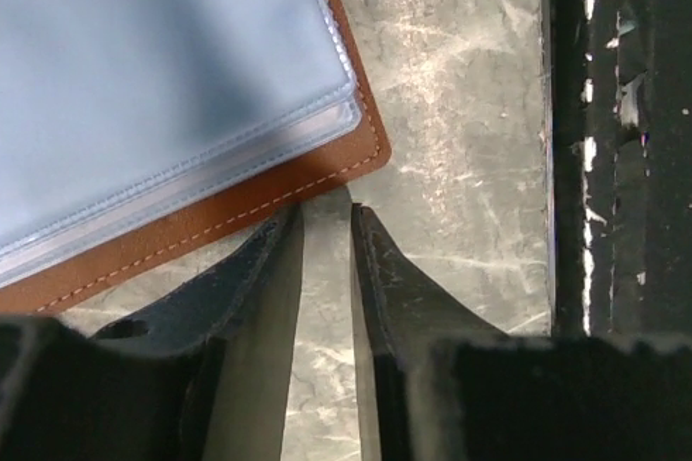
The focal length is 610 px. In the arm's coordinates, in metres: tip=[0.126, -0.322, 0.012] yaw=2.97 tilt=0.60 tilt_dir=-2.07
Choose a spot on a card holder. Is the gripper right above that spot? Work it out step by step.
Card holder: at (66, 58)
Spot straight below the gripper: (320, 208)
Error right in the picture ≈ -0.051 m
Error up in the picture ≈ 0.042 m
Picture right, in the arm's axes = (cos(yaw), sin(yaw)) = (cos(2.97), sin(2.97)) = (-0.985, 0.171)
Picture up, in the arm's axes = (-sin(yaw), cos(yaw)) = (-0.171, -0.985)
Move = error right · picture right + error up · picture up = -0.051 · (-0.985, 0.171) + 0.042 · (-0.171, -0.985) = (0.043, -0.050) m
Goal = tip + move = (0.126, -0.322) + (0.043, -0.050) = (0.169, -0.372) m
Distance to move = √(0.043² + (-0.050)²) = 0.066 m
Lined up (within 0.02 m)? 0.066 ≥ 0.02, so no
